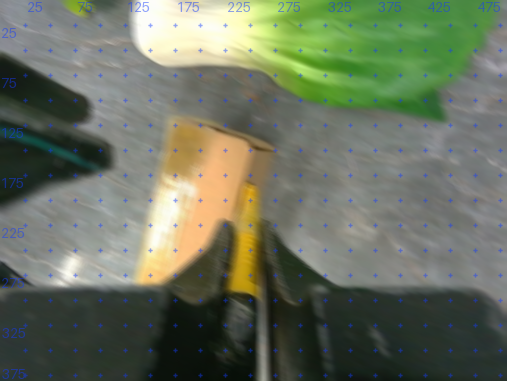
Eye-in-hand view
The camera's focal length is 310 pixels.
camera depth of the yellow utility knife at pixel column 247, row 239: 0.12 metres
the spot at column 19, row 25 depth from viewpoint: 0.32 metres
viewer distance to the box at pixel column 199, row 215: 0.19 metres
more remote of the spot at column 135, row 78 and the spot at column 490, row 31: the spot at column 135, row 78
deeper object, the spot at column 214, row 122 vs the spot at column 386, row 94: the spot at column 214, row 122
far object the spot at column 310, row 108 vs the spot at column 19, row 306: the spot at column 310, row 108
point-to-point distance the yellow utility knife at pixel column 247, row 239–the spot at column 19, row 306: 0.09 metres
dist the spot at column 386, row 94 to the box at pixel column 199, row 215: 0.13 metres
